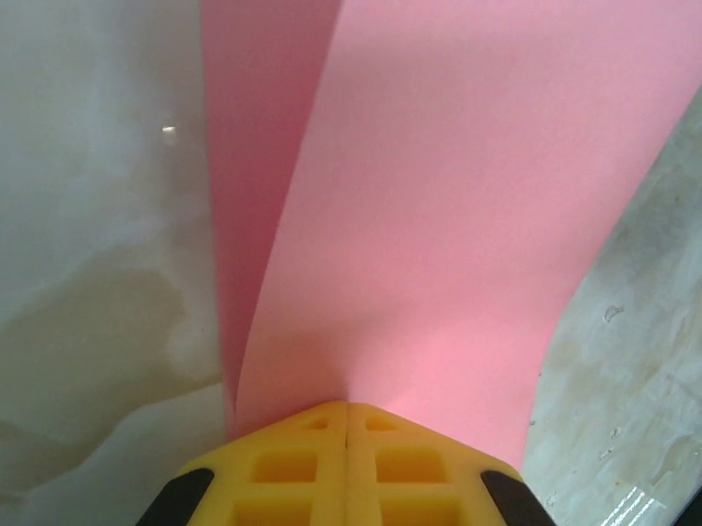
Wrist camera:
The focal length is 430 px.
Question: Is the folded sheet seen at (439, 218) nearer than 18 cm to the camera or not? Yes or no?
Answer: Yes.

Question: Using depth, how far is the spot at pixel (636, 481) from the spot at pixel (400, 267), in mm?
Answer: It comes to 225 mm.

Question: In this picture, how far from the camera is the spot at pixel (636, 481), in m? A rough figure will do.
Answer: Depth: 0.22 m.

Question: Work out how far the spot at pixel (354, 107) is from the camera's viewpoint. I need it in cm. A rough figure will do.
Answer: It's about 7 cm away.

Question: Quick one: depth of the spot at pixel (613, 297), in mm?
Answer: 149 mm from the camera.

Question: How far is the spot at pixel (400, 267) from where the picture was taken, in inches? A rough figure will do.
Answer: That's 3 in.

